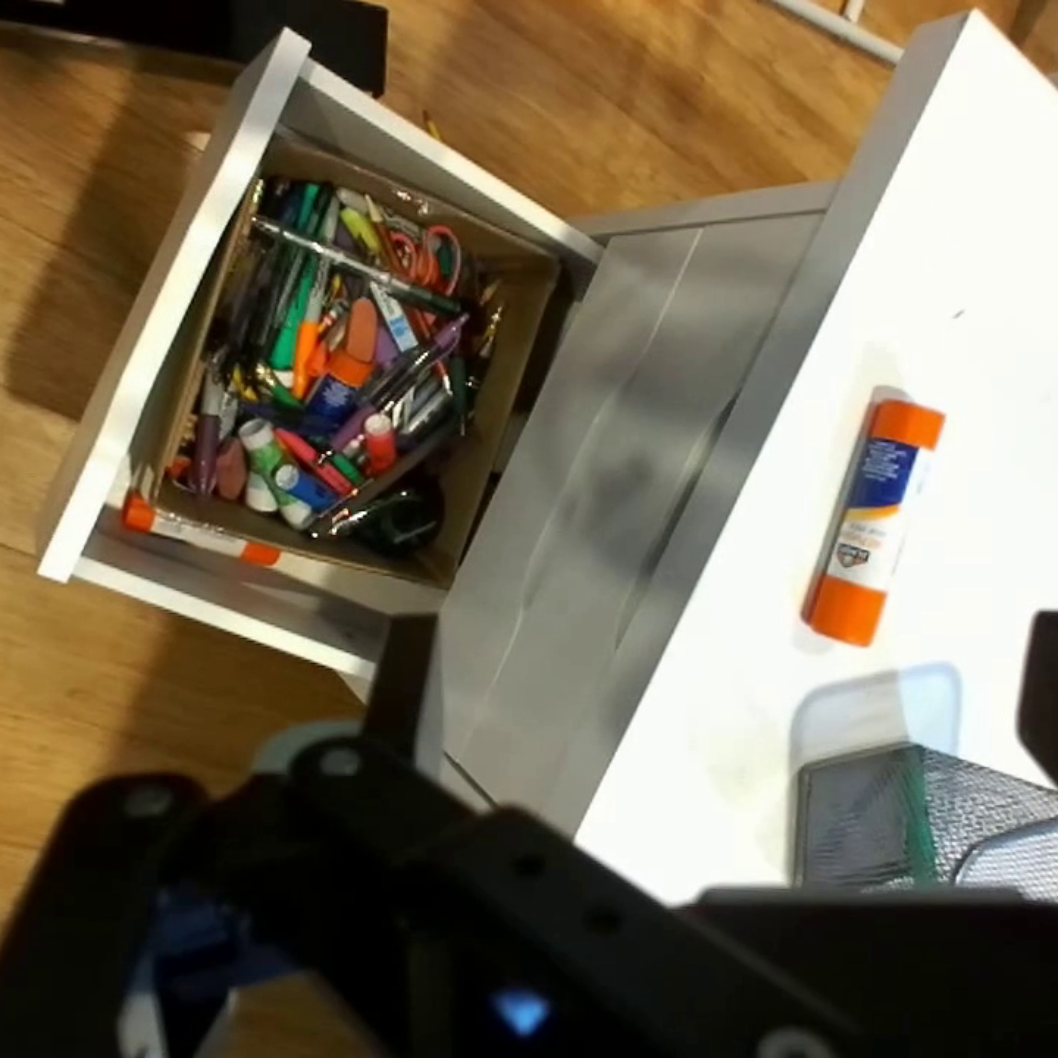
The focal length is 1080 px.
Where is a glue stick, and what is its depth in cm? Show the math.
Pixel: (904, 428)
Endpoints: (835, 638), (913, 404)
Apparent span = √((913 - 835)² + (638 - 404)²) = 247 px
Real span ≈ 10.7 cm
Distance from the camera = focal length · real span / apparent span = 1080 · 10.7 / 247 = 46.8 cm
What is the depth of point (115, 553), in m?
0.648
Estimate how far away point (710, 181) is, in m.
1.274
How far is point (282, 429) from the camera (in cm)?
70.5
